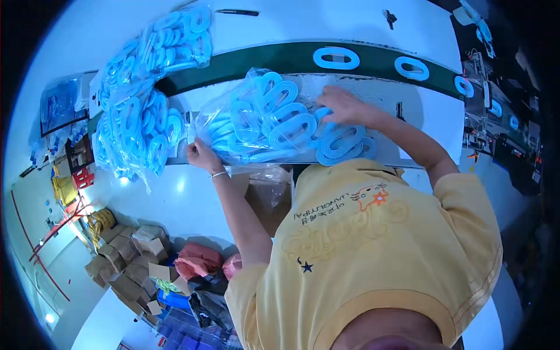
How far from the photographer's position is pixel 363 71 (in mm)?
423

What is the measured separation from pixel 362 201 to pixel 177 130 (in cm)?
52.5

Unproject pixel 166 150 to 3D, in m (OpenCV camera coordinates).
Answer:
(-0.365, -0.111, 0.491)

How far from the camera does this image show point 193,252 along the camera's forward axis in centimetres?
187.5

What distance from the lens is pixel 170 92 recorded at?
49.4cm

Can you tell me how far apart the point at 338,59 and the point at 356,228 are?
1.356ft

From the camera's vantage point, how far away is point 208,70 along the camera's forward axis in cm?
42.8

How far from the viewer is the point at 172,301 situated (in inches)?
70.83

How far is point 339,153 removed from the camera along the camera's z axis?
419mm

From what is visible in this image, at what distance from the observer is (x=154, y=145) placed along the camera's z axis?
1.443ft

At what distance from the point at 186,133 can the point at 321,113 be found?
40.2cm

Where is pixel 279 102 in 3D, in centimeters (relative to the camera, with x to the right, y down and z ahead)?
(-0.2, -19.5, 39.6)

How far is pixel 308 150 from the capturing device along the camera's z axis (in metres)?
0.43

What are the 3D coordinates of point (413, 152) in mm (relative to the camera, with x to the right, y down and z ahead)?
(271, -66, 290)

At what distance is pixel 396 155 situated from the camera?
0.41 m
